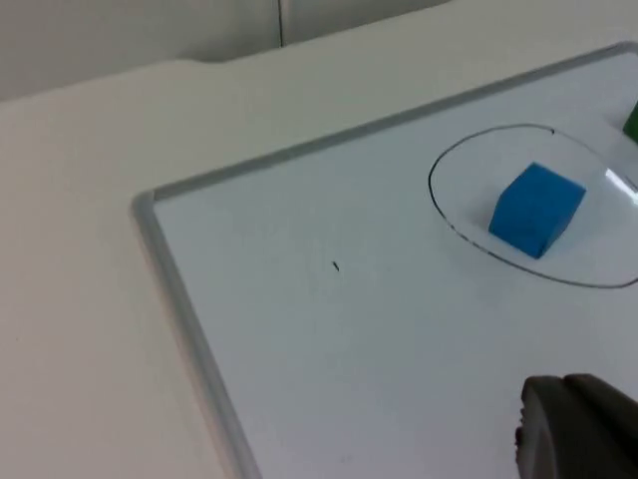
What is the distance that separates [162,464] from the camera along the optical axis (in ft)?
1.33

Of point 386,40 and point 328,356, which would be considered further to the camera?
point 386,40

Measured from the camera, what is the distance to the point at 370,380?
1.455 feet

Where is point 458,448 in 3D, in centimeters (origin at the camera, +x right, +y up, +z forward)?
(9.1, -13.3, 41.4)

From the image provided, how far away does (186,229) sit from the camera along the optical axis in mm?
532

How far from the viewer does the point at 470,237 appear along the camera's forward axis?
0.53 metres

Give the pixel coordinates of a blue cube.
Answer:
(535,210)

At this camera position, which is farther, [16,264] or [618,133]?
[618,133]

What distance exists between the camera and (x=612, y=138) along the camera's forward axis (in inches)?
24.18

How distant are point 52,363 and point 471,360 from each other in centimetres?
30.7

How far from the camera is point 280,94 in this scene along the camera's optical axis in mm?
656

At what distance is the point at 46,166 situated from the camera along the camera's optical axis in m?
0.58

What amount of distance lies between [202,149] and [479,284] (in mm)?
294

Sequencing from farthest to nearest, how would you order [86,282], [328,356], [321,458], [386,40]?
[386,40]
[86,282]
[328,356]
[321,458]

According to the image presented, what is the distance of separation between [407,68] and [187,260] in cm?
34.6

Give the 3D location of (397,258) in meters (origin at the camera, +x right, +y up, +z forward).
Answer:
(0.062, -0.007, 0.514)

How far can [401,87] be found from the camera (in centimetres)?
66.7

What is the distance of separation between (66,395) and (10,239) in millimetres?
166
